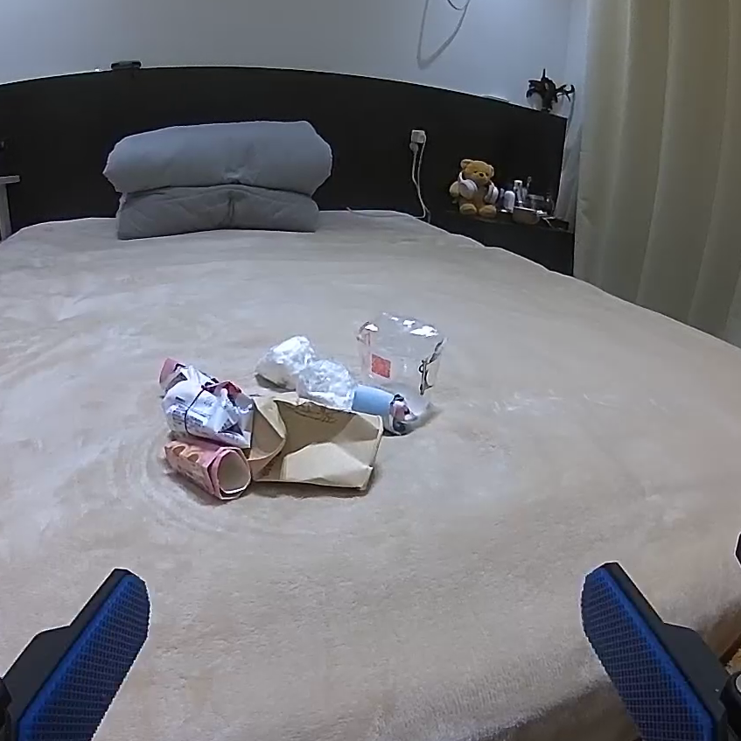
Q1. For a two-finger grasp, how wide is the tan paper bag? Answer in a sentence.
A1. The physical width of the tan paper bag comes out to 5cm.

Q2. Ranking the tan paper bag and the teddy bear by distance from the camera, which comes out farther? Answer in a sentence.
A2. As for the tan paper bag and the teddy bear, the farther away is the teddy bear.

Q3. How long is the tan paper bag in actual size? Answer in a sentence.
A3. The overall length of the tan paper bag works out to 8cm.

